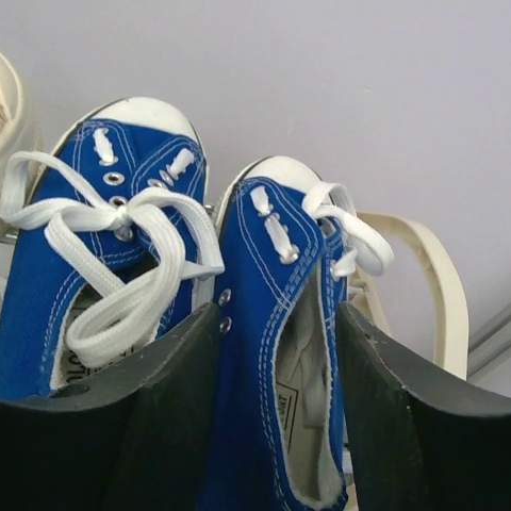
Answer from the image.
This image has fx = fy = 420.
### Please estimate how far the blue sneaker at pixel (x=115, y=256) lies ahead of the gripper tips along its pointing axis.
1.1 inches

### do i go right to grab the blue sneaker at pixel (x=115, y=256)? Reply YES or NO.
NO

